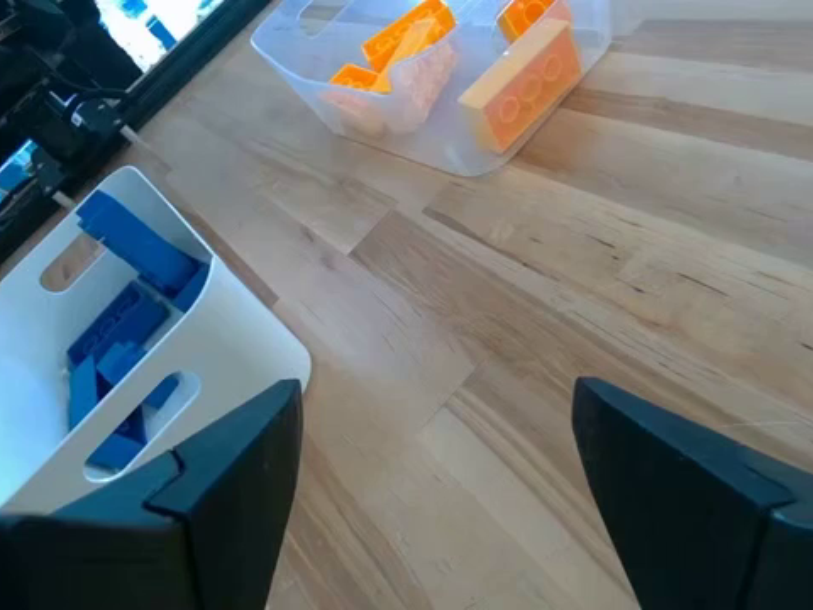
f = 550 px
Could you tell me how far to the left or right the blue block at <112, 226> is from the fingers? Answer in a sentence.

Taken left-right from the claw, the blue block at <112, 226> is located 0.169 meters left.

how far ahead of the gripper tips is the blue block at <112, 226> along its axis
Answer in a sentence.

Moving straight along its axis, the tool tip reaches the level of the blue block at <112, 226> after 0.214 meters.

